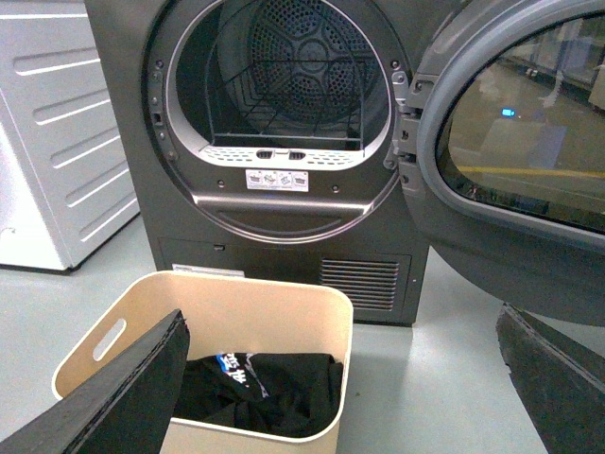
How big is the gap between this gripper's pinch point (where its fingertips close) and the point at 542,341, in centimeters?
4.8

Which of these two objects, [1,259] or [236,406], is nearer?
[236,406]

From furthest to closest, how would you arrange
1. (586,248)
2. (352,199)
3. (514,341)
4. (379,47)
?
(352,199) → (379,47) → (586,248) → (514,341)

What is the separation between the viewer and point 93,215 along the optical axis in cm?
106.4

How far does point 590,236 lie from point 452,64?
0.244 metres

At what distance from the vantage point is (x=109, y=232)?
114.7 centimetres

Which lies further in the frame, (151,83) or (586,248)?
(151,83)

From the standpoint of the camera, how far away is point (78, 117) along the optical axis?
0.958 metres

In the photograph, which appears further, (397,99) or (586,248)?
(397,99)

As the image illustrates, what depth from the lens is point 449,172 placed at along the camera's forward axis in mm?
479

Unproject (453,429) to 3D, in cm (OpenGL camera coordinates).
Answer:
(24.9, -32.8, -61.7)

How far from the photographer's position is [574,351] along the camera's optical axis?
78 millimetres

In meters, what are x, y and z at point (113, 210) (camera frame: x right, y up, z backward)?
(-0.581, 0.065, -1.151)

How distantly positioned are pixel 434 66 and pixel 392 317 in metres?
0.528

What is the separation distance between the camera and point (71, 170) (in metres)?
0.960

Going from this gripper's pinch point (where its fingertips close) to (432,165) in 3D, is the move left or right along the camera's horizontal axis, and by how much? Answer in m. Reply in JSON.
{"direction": "right", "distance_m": 0.155}

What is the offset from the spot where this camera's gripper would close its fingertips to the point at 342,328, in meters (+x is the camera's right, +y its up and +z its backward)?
(0.056, -0.134, -0.508)

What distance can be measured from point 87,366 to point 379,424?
459mm

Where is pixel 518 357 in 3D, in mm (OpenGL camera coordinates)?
(52, -30, -90)

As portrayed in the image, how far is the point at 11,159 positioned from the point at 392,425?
0.958 meters

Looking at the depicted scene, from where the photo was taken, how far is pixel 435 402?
66.2 centimetres

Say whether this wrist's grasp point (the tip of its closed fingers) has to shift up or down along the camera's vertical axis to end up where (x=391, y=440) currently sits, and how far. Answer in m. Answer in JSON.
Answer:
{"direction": "down", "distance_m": 0.314}

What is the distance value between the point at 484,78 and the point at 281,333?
495 millimetres

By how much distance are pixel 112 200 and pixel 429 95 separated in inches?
39.39

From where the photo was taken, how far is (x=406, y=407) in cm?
65.5

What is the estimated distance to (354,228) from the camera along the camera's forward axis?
0.708 meters

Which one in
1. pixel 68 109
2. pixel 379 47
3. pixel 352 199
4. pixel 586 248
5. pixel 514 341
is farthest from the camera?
pixel 68 109
